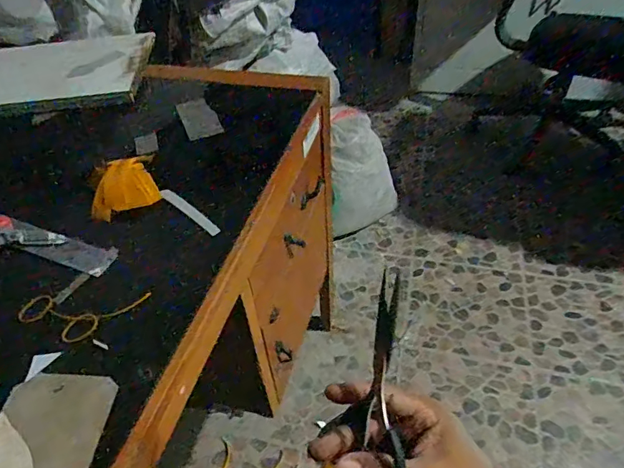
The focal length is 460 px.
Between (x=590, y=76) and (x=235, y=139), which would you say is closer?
(x=235, y=139)

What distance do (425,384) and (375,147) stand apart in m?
0.722

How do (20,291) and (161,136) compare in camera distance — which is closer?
(20,291)

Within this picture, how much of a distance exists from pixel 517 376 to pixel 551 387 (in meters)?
0.079

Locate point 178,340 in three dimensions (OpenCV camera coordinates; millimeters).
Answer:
(-132, 105, 442)

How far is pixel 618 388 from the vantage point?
1164 millimetres

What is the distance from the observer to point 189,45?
119.5 cm

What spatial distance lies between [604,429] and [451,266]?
1.819 ft

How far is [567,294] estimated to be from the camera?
4.432 feet

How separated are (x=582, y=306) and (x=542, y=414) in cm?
36.4

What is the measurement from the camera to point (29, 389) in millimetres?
404

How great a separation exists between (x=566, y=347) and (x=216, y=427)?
928 millimetres

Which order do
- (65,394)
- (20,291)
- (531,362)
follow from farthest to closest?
1. (531,362)
2. (20,291)
3. (65,394)

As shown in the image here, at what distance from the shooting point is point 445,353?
123.8cm

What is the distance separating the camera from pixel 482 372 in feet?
3.921

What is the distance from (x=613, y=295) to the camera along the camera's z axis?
1.348 metres

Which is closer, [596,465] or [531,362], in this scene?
[596,465]

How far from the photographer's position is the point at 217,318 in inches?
19.80

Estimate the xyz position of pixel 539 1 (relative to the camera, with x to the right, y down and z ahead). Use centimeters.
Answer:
(91.0, -93.4, 189.4)

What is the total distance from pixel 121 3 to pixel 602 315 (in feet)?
5.011

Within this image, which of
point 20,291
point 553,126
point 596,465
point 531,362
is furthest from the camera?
point 553,126

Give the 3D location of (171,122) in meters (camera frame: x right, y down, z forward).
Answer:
(-0.225, -0.177, 0.717)

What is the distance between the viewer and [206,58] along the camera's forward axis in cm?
121.1
